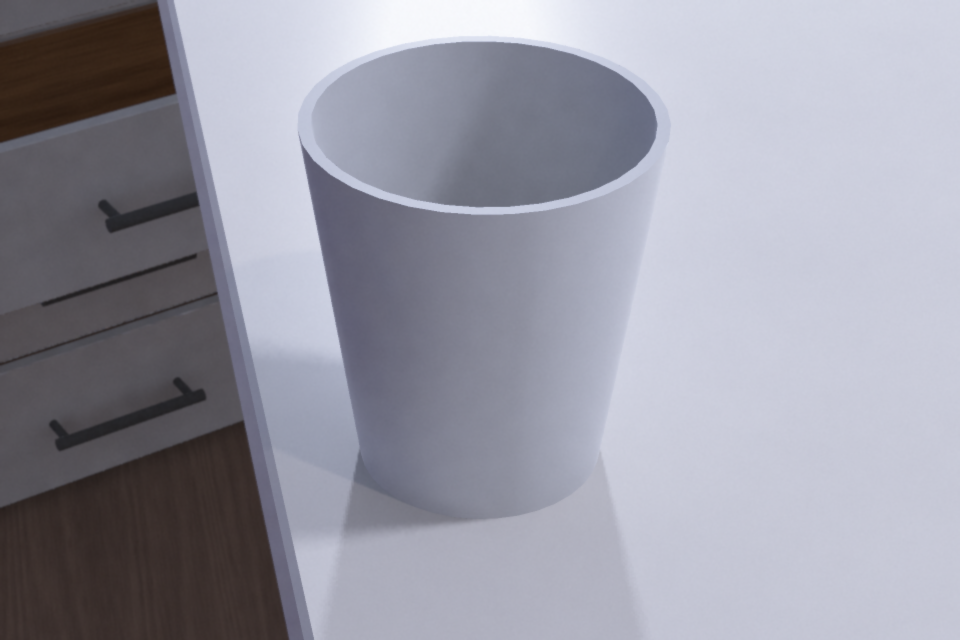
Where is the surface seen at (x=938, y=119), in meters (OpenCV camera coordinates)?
(0.141, -0.062, 0.712)

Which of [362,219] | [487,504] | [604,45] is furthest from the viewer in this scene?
[604,45]

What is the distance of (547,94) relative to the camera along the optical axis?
0.554 m

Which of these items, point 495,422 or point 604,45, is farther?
point 604,45

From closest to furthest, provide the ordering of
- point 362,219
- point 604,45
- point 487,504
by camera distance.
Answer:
1. point 362,219
2. point 487,504
3. point 604,45

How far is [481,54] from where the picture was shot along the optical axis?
0.553 m

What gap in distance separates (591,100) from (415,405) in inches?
3.35

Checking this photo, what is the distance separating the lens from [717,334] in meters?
0.611

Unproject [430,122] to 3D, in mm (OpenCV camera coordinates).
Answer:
(-12, -47, 558)

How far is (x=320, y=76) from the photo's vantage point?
2.399 ft

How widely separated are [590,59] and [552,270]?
0.069 meters

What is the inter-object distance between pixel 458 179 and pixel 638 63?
0.623 ft

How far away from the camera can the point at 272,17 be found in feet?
2.513

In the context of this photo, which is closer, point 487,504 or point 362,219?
point 362,219

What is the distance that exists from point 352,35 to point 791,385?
23.1 centimetres

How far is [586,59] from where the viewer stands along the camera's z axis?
21.45 inches

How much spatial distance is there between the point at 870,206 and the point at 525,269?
201 mm

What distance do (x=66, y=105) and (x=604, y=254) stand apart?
1.414 metres

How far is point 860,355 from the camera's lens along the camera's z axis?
1.981ft

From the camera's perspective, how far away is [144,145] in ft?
5.516

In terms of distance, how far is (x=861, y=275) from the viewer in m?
0.636

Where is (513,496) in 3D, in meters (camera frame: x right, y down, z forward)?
(0.008, 0.041, 0.541)

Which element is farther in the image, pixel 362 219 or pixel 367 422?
pixel 367 422
